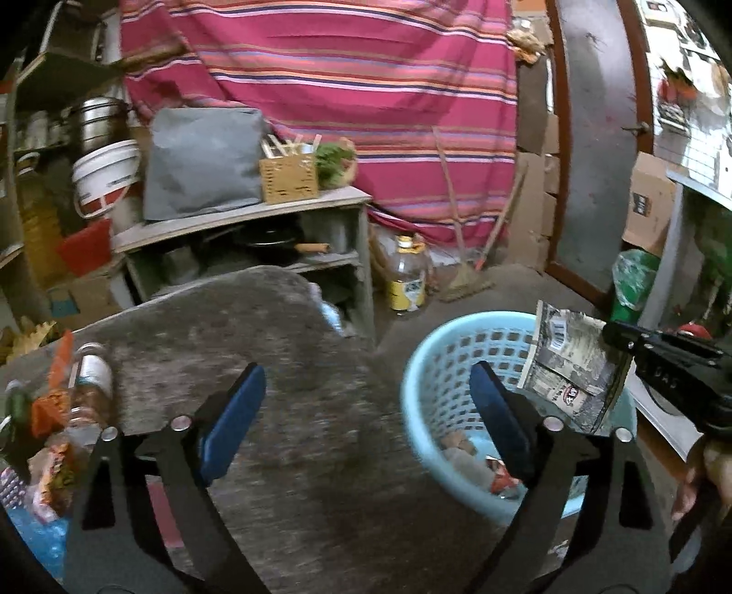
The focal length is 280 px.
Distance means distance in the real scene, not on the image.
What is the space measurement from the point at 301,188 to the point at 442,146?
0.820 metres

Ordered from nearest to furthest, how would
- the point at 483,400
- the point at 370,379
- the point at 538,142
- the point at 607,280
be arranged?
the point at 483,400 → the point at 370,379 → the point at 607,280 → the point at 538,142

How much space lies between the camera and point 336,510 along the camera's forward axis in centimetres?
14.4

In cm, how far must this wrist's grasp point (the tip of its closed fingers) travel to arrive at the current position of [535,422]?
8.1

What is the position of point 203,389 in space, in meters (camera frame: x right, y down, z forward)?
(-0.165, 0.101, 0.241)

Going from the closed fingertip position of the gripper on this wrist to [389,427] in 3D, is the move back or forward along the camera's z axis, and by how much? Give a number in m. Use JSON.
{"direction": "forward", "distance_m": 0.072}

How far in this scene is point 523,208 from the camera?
1417 mm

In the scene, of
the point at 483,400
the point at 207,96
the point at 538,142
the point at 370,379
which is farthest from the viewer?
the point at 538,142

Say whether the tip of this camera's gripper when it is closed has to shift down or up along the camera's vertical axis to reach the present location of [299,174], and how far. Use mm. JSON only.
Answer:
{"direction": "up", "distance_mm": 351}

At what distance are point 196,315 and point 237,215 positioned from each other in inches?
15.38

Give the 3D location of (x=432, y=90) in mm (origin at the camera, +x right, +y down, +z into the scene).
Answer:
(298, -903, 1013)

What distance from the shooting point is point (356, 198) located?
2.419 ft

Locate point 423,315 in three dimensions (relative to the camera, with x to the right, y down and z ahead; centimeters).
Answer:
(24.5, 10.5, 118.0)

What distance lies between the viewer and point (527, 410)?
74 mm

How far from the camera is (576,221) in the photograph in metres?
1.170

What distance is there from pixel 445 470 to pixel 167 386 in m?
0.285

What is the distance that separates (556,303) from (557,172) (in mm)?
709

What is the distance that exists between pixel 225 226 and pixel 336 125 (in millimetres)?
585

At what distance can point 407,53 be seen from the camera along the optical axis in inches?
34.98

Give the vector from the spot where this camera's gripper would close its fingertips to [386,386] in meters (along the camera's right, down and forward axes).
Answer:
(0.019, 0.053, 0.118)

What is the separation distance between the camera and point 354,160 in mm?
939

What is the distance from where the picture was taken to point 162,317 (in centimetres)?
35.5

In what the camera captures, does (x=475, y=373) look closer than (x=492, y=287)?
Yes

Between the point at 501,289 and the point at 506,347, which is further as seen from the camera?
the point at 501,289

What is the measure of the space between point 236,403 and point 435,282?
4.293 ft

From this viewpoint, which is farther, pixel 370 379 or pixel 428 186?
pixel 428 186

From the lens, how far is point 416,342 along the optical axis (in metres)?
1.042
